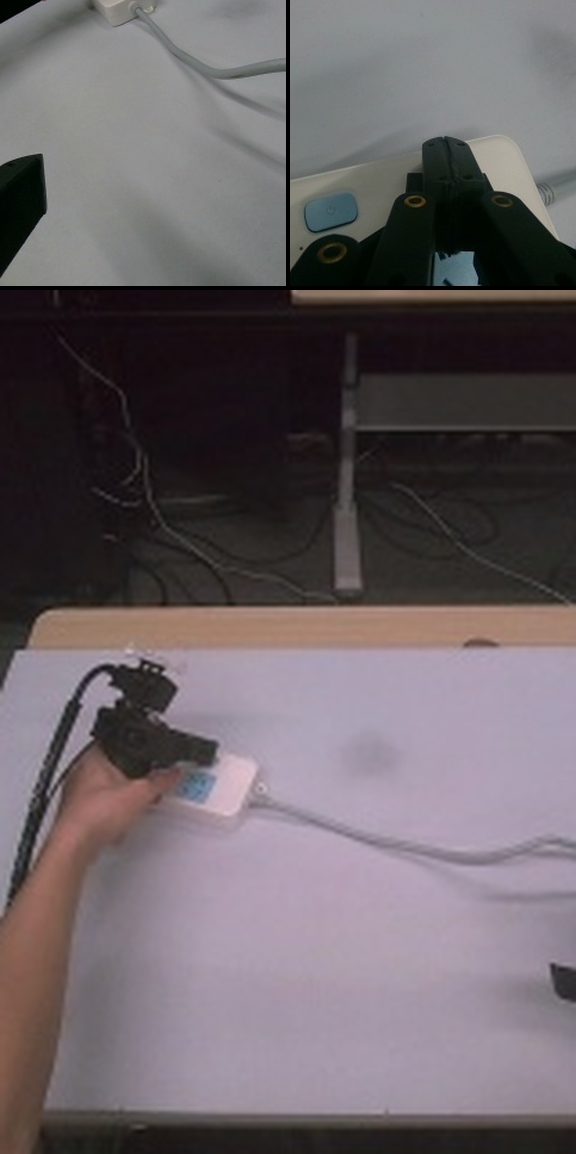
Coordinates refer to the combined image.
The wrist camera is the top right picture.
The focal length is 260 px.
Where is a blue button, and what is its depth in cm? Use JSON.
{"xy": [332, 211], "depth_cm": 9.6}
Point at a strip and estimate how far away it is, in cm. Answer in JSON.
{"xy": [346, 192], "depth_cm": 10.0}
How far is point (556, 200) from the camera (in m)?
0.159
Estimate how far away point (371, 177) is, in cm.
10.4
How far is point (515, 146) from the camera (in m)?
0.127
